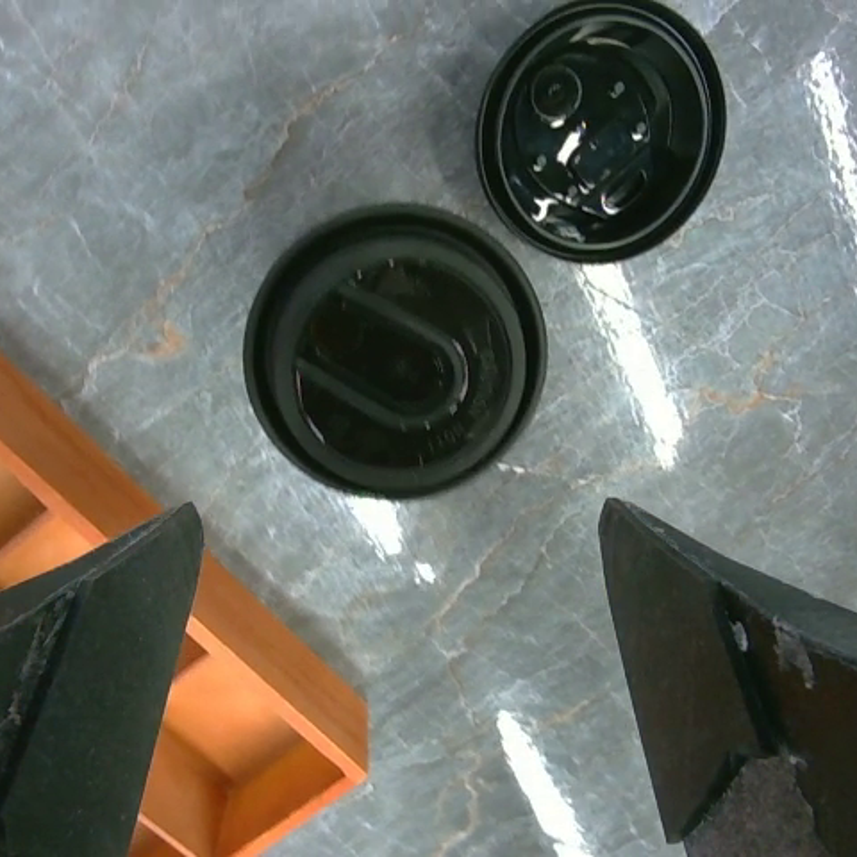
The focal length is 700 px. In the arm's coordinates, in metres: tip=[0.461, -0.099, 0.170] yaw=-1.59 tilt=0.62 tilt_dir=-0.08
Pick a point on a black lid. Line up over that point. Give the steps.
Black lid: at (600, 133)
Where the gripper would land: (393, 447)
Error right in the image ≈ 0.081 m
Error up in the image ≈ 0.097 m
Image right, in the arm's axes = (cos(yaw), sin(yaw)) = (cos(-1.59), sin(-1.59)) = (-0.019, -1.000)
Image up, in the arm's axes = (-sin(yaw), cos(yaw)) = (1.000, -0.019)
Move = error right * image right + error up * image up = 0.081 * (-0.019, -1.000) + 0.097 * (1.000, -0.019) = (0.095, -0.083) m
Goal = tip + move = (0.461, -0.099) + (0.095, -0.083) = (0.556, -0.182) m
Distance to move = sqrt(0.095^2 + (-0.083)^2) = 0.126 m
Lined up before moving (within 0.02 m)? 0.126 >= 0.02, so no
